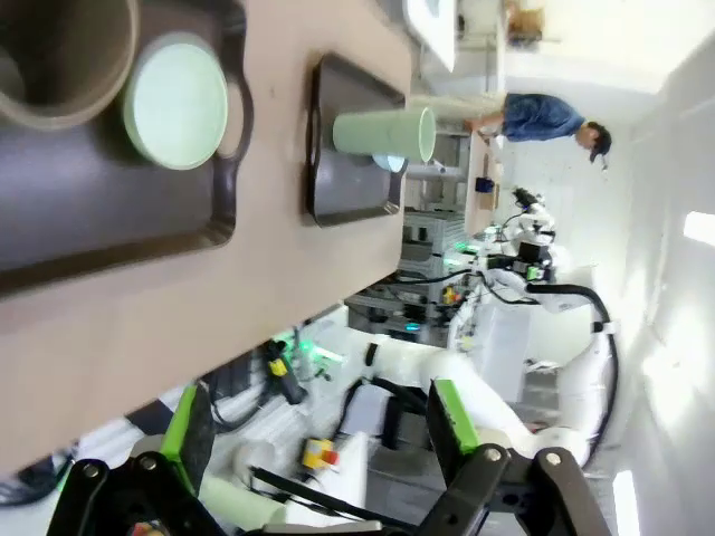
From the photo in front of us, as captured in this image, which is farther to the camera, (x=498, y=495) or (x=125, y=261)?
(x=125, y=261)

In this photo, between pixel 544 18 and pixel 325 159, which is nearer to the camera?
pixel 325 159

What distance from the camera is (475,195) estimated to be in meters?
2.363

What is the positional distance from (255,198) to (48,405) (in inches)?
14.16

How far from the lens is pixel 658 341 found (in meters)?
2.838

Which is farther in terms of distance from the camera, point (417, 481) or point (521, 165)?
point (521, 165)

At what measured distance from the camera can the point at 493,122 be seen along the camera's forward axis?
2331 millimetres

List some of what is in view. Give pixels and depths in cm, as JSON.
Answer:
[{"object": "pale green cup", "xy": [385, 133], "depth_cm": 60.9}, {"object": "tan cup", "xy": [62, 57], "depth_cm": 18.7}]

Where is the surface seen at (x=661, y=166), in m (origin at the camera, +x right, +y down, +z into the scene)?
(3.006, -1.054, 2.971)

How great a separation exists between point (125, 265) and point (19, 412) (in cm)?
17.5

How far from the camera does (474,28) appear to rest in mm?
3360

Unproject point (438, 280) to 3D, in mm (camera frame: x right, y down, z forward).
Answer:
(539, 26, 2406)

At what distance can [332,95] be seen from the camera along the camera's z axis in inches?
25.21

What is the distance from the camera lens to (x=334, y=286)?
772 millimetres

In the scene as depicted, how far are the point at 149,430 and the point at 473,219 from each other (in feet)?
7.301

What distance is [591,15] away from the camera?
10.293 ft

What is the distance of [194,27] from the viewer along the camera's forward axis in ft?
1.181

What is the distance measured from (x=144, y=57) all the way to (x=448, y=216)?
236.8 cm
